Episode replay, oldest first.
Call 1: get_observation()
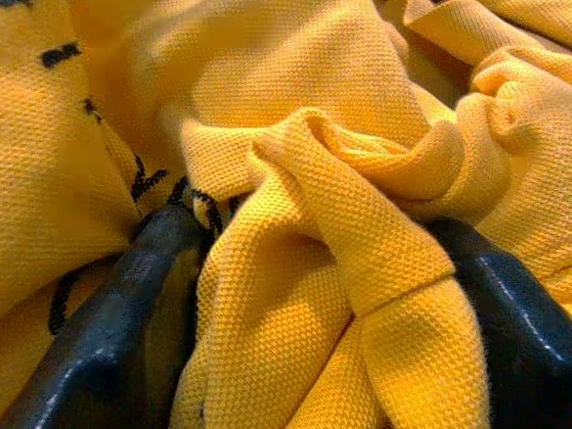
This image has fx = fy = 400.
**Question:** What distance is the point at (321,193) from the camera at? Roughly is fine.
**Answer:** around 7 centimeters

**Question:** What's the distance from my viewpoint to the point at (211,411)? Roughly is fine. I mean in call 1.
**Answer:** around 6 centimeters

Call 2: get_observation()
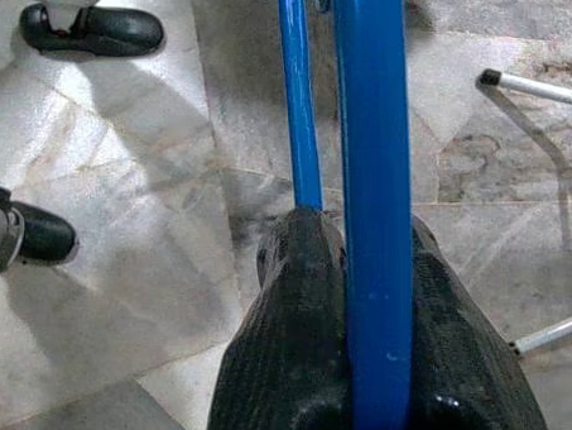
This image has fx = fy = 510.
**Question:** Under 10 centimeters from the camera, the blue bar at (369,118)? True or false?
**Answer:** true

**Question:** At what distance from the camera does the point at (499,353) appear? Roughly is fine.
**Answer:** around 6 centimeters

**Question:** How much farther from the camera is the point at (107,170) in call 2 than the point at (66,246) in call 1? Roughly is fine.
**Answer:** 68 centimeters

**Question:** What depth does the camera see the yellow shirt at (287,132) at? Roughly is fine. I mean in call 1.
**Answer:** around 6 centimeters

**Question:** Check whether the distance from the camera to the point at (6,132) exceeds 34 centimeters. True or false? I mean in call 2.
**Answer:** true

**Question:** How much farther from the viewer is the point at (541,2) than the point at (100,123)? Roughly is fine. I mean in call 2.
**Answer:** around 18 centimeters

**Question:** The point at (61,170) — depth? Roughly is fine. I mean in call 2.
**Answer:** around 74 centimeters

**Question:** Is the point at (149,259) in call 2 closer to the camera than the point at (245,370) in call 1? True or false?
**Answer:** false

